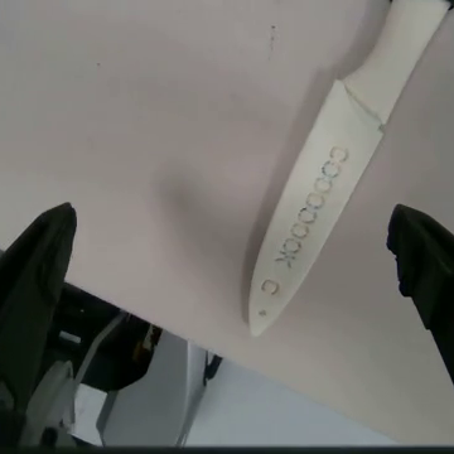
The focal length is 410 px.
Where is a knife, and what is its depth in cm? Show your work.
Position in the image: (347, 133)
Opposite edges: (305, 141), (362, 171)
Size in the image = √((362 - 305)² + (171 - 141)²) = 64 px
Physical size ≈ 2.6 cm
Distance = focal length · physical size / size in the image = 410 · 2.6 / 64 = 16.7 cm
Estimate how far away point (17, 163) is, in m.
0.182
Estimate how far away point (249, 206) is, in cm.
17.6
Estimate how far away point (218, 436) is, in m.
1.067
